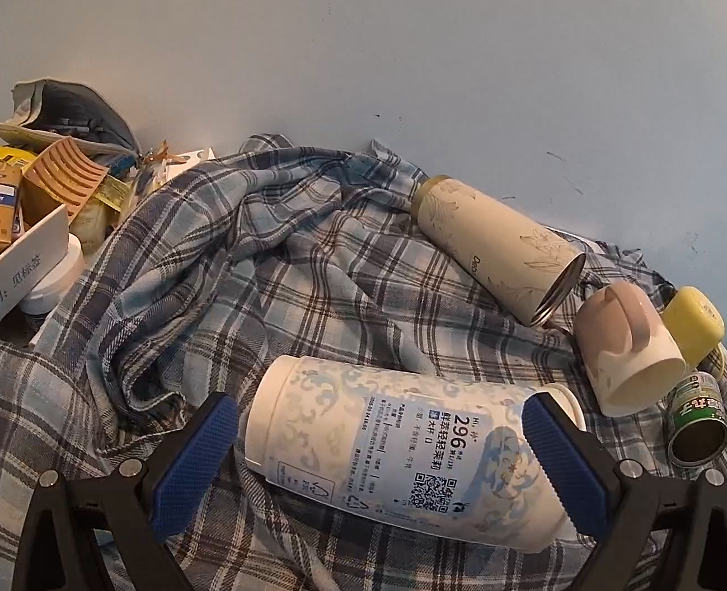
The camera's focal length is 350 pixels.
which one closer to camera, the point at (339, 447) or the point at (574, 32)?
The point at (339, 447)
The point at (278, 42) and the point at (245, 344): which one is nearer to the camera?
The point at (245, 344)
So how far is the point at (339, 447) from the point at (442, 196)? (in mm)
267 mm
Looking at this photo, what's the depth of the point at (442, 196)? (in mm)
320 mm
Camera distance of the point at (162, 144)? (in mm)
356 mm
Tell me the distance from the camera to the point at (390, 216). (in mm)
364 mm
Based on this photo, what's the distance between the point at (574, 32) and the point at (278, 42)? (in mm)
369 mm
